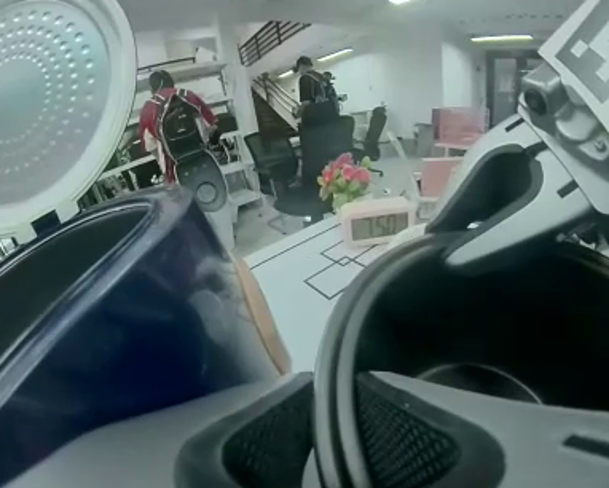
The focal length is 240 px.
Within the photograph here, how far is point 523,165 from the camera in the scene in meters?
0.122

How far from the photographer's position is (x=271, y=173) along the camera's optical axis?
2023 millimetres

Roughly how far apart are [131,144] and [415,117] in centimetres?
476.5

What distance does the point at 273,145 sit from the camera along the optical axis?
2374 millimetres

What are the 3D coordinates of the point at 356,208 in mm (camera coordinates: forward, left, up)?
(428, -94, 66)

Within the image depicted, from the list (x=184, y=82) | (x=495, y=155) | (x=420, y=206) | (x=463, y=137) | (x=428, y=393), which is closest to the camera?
(x=428, y=393)

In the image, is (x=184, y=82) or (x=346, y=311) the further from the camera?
(x=184, y=82)

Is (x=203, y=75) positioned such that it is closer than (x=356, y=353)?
No

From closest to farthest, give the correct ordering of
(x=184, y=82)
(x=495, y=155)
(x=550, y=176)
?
1. (x=550, y=176)
2. (x=495, y=155)
3. (x=184, y=82)

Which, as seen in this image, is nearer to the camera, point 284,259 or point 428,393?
point 428,393

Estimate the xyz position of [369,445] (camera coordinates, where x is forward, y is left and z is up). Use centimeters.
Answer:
(8.3, -2.7, -9.0)

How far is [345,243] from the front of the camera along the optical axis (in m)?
0.447

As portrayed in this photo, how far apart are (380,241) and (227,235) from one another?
2023mm

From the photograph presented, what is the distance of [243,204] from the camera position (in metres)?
3.188

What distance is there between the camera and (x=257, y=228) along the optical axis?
8.399 ft

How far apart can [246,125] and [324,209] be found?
6.536 feet

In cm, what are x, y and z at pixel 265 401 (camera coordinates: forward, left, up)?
(7.7, 1.5, -5.7)

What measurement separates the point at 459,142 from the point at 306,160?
1262mm

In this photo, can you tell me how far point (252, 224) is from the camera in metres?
2.687

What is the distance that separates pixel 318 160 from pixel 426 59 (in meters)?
3.973

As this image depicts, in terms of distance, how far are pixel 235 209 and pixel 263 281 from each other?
2.055 metres

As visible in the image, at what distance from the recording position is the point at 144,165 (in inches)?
91.47

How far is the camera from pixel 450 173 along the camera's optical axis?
106.8cm
